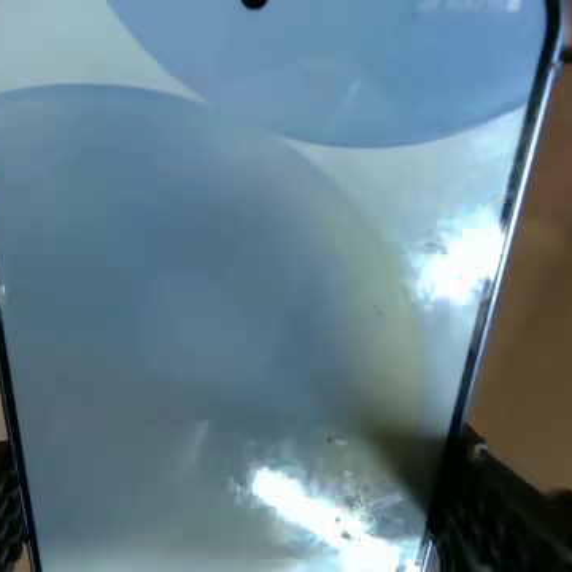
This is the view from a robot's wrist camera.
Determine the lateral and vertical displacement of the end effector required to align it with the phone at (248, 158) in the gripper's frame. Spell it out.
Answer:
right: one centimetre, up: six centimetres
